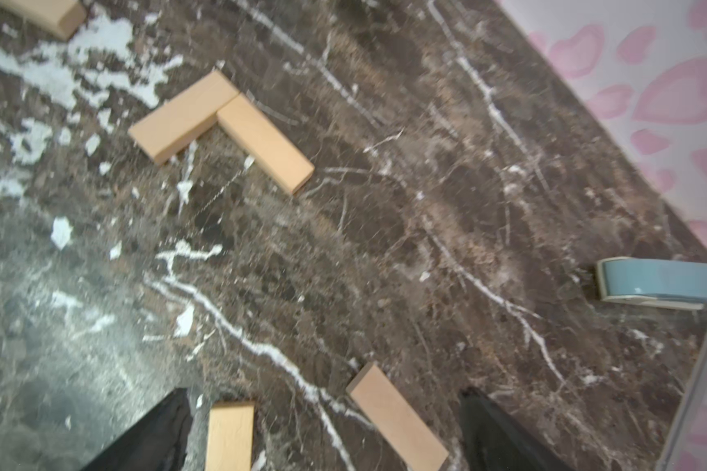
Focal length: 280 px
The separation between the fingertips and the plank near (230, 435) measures 5.3 in.
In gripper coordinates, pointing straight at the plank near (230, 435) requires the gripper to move down.
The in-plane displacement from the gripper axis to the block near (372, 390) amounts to 1.4 in to the right and 4.1 in down.
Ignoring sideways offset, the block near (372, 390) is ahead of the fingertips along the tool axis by 3.3 in.
